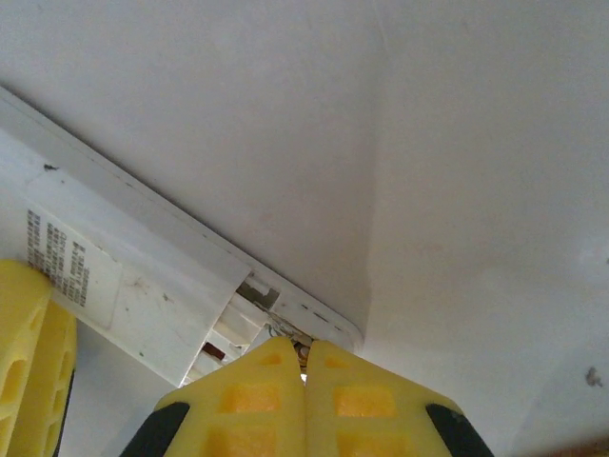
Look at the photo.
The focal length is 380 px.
**Where along the depth axis is pixel (434,114), counting from the camera?**
6.6 centimeters

**What's the range from the camera to pixel (177,323)?**
9.4 centimeters

**Estimate the distance between the camera and pixel (512,327).**
7.9 centimeters

**How far off is pixel (28,436) from whoever took this picture?**
11.5 centimeters

**Taking depth into account, what's the distance between pixel (512,327) and pixel (177,323)?**
7.8 centimeters

**what is distance of pixel (451,351) to the camera**
8.8 centimeters

